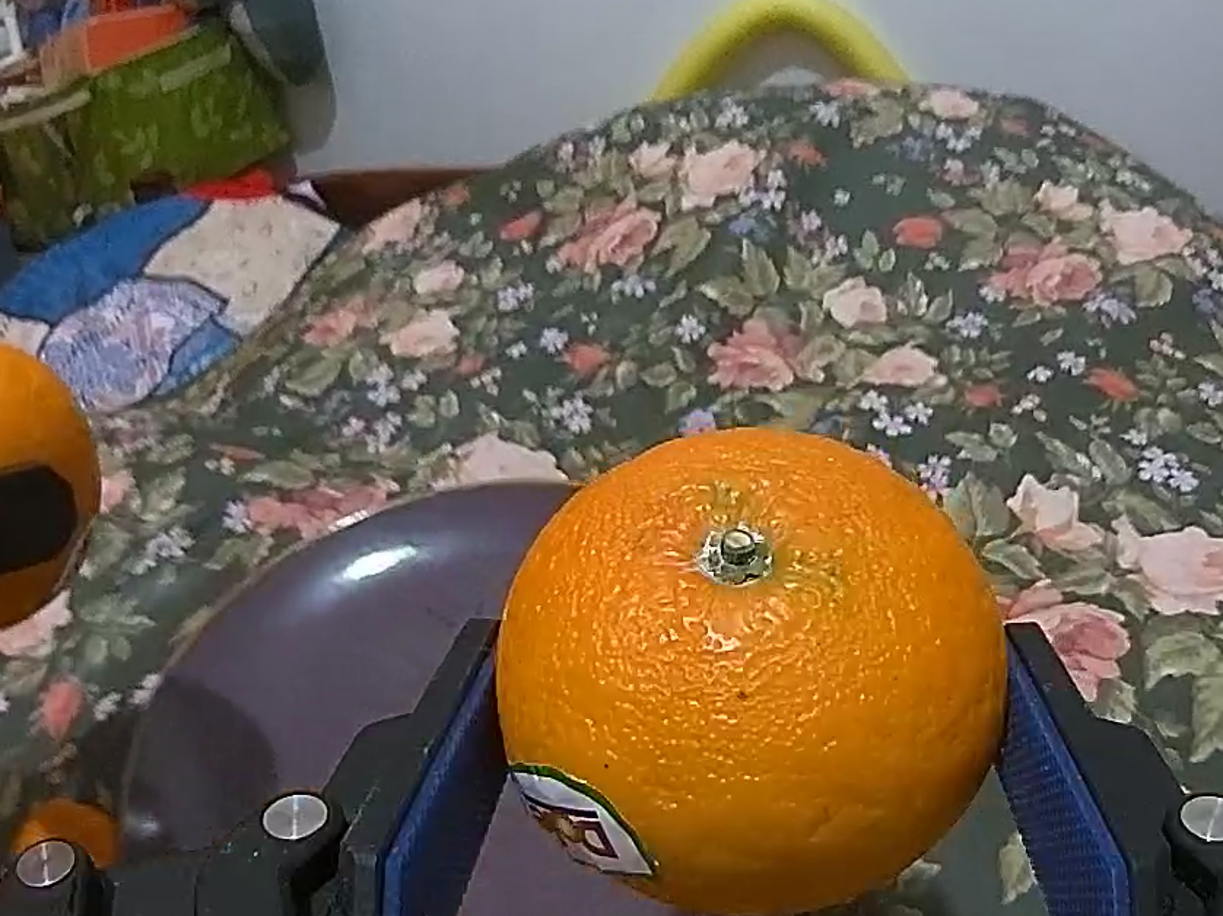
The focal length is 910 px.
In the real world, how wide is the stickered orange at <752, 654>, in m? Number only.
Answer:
0.057
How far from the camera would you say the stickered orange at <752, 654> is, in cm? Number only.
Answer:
8.8
